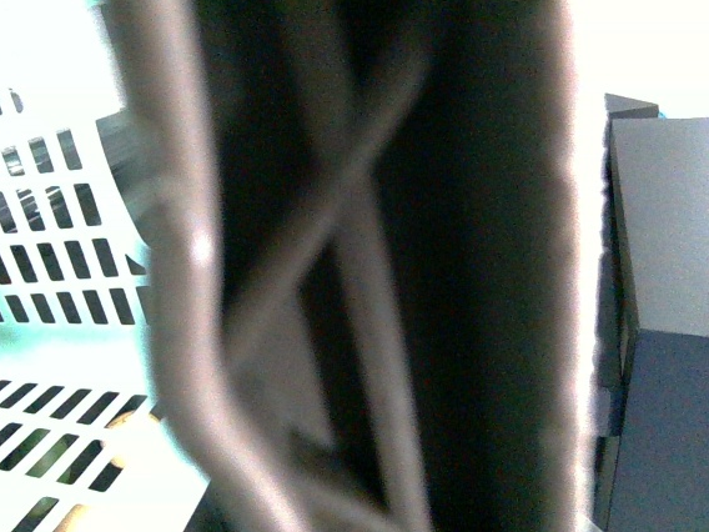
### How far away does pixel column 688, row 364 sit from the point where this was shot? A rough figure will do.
Roughly 220 mm

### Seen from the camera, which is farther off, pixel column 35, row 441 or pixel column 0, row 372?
Pixel column 0, row 372

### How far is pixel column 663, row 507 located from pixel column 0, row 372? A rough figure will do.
Roughly 350 mm

